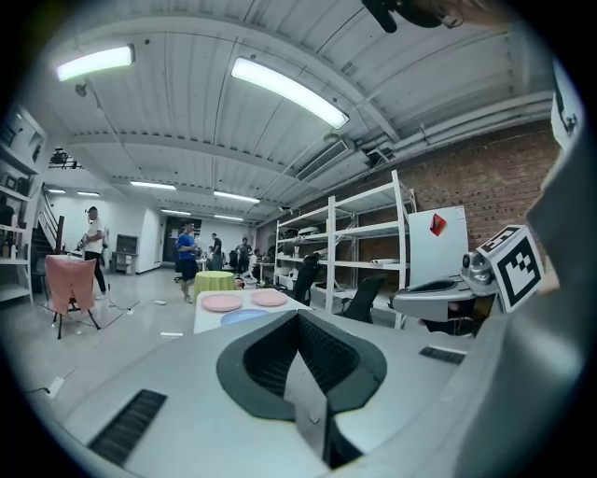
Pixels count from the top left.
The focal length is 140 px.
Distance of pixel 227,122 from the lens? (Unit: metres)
I'd estimate 1.592 m.

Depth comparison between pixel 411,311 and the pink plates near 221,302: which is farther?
The pink plates near 221,302 is deeper.

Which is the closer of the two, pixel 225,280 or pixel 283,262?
Pixel 225,280, it seems.

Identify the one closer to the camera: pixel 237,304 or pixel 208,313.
That's pixel 208,313.

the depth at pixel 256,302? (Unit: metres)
Looks like 0.828 m.

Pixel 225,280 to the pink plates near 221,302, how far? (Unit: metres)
That's roughly 1.382 m.

